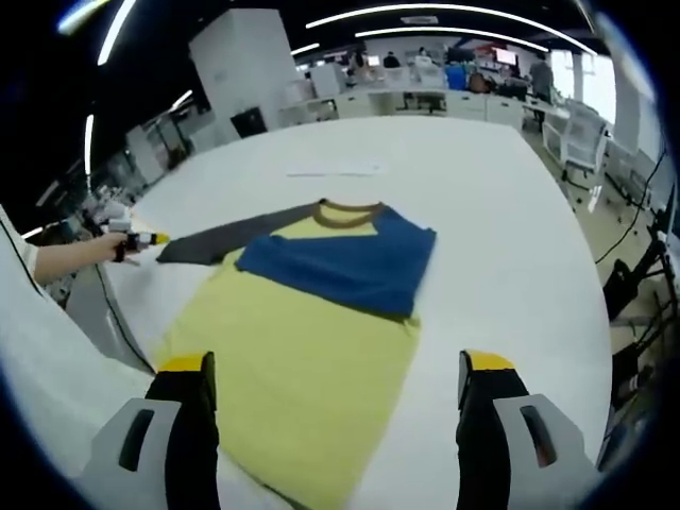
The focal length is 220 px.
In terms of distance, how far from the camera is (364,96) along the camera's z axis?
1.883 m

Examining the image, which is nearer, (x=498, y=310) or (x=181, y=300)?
(x=498, y=310)

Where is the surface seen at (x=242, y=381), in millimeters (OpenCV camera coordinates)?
(-113, 153, 226)

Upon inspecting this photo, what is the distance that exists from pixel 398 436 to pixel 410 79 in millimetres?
2531

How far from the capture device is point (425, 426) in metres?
0.155

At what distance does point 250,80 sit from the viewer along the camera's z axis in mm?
2143

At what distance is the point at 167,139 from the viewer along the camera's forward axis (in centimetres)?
400.4

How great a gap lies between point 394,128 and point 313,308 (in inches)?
29.41

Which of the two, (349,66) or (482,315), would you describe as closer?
(482,315)

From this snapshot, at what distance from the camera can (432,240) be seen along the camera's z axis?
12.15 inches

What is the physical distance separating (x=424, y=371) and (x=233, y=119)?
9.956ft

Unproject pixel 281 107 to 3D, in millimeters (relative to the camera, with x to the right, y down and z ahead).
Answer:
(-766, -2047, 2566)

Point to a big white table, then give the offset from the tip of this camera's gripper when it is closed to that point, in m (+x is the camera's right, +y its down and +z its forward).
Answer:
[499, 214], offset (0.277, -0.129, 0.189)

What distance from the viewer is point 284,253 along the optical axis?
0.364 metres

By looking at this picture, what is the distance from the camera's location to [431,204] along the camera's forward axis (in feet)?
1.226

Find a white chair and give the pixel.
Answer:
[580,140]

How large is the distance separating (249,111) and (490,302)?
3011mm

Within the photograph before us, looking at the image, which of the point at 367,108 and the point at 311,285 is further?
the point at 367,108

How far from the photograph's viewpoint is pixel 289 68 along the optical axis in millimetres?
2468

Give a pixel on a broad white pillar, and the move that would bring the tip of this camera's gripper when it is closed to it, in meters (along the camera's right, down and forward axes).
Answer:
(248, 72), offset (-1.176, -2.471, 1.938)
